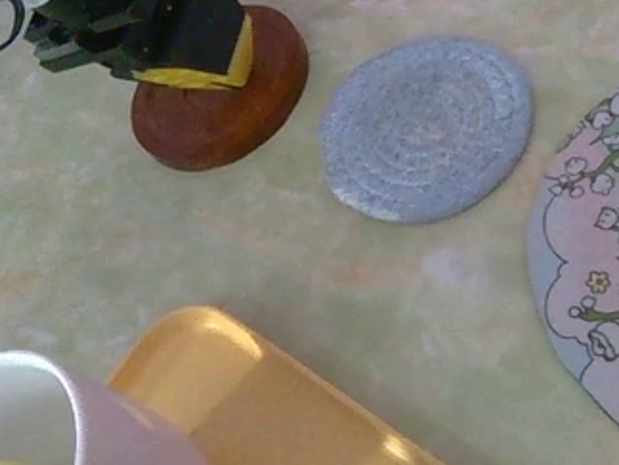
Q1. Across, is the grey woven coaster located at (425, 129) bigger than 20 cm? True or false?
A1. False.

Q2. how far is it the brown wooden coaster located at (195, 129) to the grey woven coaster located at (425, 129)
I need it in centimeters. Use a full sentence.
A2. Between the brown wooden coaster located at (195, 129) and the grey woven coaster located at (425, 129), the distance is 13.0 cm.

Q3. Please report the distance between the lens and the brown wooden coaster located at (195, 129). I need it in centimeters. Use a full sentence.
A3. The brown wooden coaster located at (195, 129) lies at roughly 39.9 cm from the camera.

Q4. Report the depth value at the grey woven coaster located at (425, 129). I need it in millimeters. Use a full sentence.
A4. In camera coordinates, the grey woven coaster located at (425, 129) has a depth of 353 mm.

